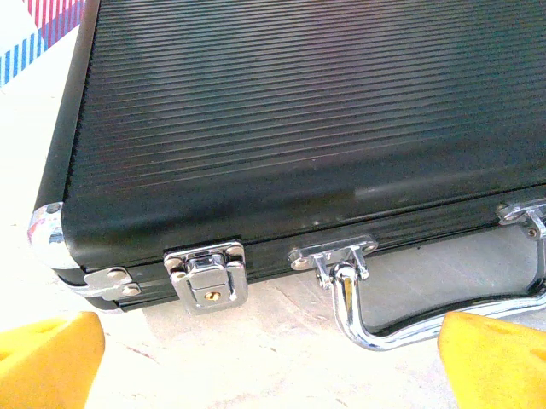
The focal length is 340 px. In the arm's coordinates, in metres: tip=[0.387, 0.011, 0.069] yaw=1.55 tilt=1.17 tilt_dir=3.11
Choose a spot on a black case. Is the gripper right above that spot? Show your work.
Black case: pixel (299, 128)
Spot straight below the gripper: (268, 379)
Offset right in the picture ≈ 0.011 m
Offset up in the picture ≈ 0.068 m
Picture right, in the arm's axes = (cos(yaw), sin(yaw)) = (cos(1.55), sin(1.55)) = (0.021, 1.000)
Picture up, in the arm's axes = (-sin(yaw), cos(yaw)) = (-1.000, 0.021)
Move = offset right × picture right + offset up × picture up = 0.011 × (0.021, 1.000) + 0.068 × (-1.000, 0.021) = (-0.068, 0.012) m
Goal = tip + move = (0.387, 0.011) + (-0.068, 0.012) = (0.319, 0.023) m
Distance to move = √((-0.068)² + 0.012²) = 0.069 m
Lined up (within 0.02 m)? 0.069 ≥ 0.02, so no
